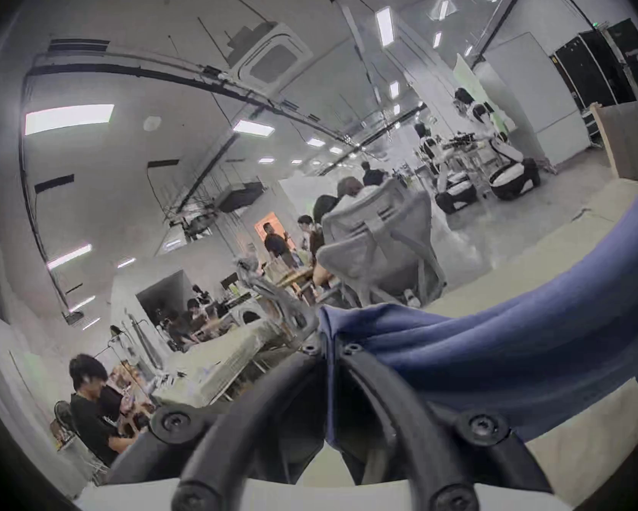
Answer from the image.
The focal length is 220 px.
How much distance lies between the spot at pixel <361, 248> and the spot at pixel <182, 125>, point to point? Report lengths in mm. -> ~5770 mm.
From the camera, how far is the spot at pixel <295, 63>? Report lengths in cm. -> ~233 cm.
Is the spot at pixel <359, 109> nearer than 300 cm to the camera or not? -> No.
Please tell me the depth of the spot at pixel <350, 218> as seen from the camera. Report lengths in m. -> ~0.76 m.
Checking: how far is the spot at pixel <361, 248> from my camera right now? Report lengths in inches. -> ~31 in.
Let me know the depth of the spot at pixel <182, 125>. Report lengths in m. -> ~4.05 m.
